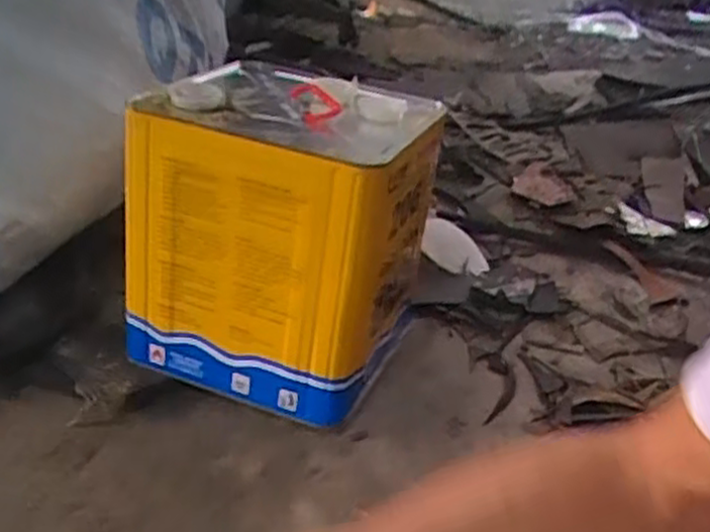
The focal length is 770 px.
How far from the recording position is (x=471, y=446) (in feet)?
2.35

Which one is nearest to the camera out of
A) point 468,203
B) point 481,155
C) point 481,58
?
point 468,203

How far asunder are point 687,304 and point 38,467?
73.3 centimetres

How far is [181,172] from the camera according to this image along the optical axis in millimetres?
646

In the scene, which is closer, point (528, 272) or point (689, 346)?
point (689, 346)

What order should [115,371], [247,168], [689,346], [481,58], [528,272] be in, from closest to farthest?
[247,168]
[115,371]
[689,346]
[528,272]
[481,58]

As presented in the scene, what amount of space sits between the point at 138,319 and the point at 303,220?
0.22m

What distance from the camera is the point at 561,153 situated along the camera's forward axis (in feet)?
4.14

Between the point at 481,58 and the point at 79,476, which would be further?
the point at 481,58

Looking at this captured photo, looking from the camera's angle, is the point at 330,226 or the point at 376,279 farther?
the point at 376,279

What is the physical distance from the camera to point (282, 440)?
0.69 m

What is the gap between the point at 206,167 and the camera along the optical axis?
622mm

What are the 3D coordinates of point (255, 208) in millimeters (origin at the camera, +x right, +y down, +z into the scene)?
(-82, -47, 633)

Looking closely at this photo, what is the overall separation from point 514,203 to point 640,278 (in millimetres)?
227

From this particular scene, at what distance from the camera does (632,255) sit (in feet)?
3.35

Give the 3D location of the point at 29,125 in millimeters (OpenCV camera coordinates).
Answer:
(-317, -137, 755)

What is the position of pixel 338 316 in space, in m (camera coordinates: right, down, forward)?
(-0.014, 0.043, 0.655)

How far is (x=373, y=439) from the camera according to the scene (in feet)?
2.30

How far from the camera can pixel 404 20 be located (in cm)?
173.6

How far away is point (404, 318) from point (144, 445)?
29.5 centimetres

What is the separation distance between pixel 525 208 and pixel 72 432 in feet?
2.29

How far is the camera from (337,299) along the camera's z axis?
2.119 ft

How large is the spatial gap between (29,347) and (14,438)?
0.12 meters
